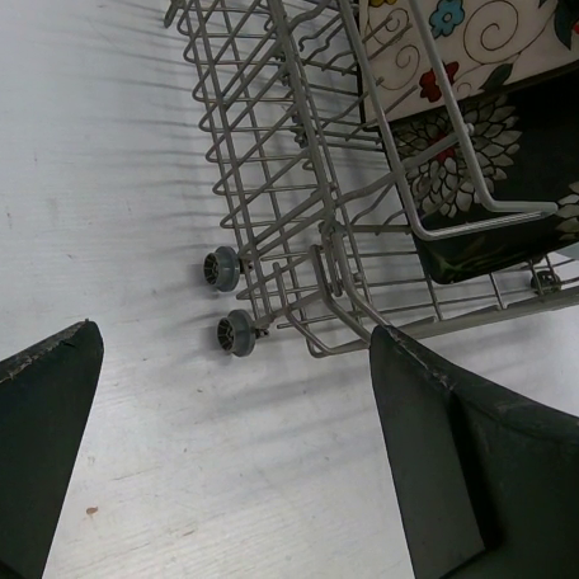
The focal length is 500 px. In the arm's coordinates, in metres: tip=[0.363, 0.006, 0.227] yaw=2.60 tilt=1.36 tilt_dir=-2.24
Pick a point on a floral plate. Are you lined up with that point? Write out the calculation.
Floral plate: at (563, 140)
Going straight down, the gripper lands at: (76, 428)
Error right in the image ~ 0.331 m
Error up in the image ~ 0.243 m
Image right, in the arm's axes = (cos(yaw), sin(yaw)) = (cos(2.60), sin(2.60)) = (-0.857, 0.516)
Image up, in the arm's axes = (-sin(yaw), cos(yaw)) = (-0.516, -0.857)
Move = error right * image right + error up * image up = 0.331 * (-0.857, 0.516) + 0.243 * (-0.516, -0.857) = (-0.409, -0.037) m
New position = tip + move = (0.363, 0.006) + (-0.409, -0.037) = (-0.046, -0.031) m
Length of the move = sqrt((-0.409)**2 + (-0.037)**2) = 0.411 m
Lined up (within 0.02 m)? 0.411 >= 0.02, so no
